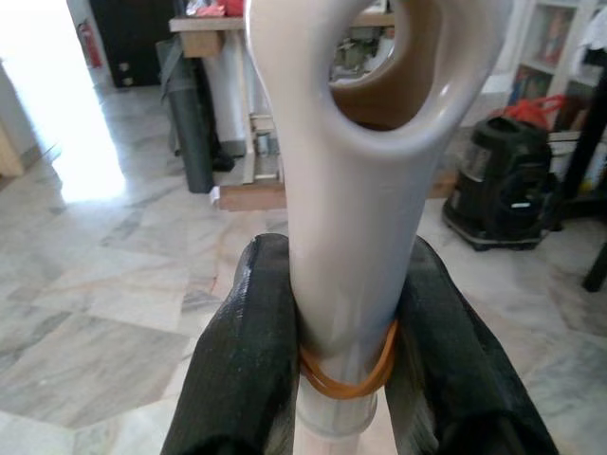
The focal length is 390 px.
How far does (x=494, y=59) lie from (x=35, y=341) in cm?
131.2

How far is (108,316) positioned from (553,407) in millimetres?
1177

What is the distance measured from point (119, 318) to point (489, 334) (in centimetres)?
122.6

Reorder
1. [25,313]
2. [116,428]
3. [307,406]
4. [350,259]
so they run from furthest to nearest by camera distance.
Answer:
1. [25,313]
2. [116,428]
3. [307,406]
4. [350,259]

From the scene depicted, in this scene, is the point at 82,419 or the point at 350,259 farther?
the point at 82,419

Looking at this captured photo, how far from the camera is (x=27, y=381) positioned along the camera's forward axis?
0.96 meters

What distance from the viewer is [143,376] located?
96.0cm

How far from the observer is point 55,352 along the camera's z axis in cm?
102.6

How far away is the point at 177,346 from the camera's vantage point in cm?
103.2

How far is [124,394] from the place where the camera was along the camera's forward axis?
0.92 metres

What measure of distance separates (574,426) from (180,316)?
1.00 m

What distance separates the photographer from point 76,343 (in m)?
1.05

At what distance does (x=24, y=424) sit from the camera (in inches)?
34.46

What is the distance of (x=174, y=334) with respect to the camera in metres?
1.07

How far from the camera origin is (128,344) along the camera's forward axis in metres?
1.04

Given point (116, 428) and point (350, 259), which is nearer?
point (350, 259)

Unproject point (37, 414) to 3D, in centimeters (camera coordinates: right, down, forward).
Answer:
(-62.8, 43.7, 89.0)

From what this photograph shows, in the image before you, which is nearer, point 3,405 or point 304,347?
point 304,347

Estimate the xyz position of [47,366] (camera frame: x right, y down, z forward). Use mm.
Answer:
(-673, 362, 991)

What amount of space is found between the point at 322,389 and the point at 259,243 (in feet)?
0.11

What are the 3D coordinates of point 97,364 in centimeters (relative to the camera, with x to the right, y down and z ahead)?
(-54.7, 35.8, 99.3)

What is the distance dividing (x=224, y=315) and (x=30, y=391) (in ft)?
3.80

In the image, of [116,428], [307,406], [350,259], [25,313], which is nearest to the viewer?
[350,259]
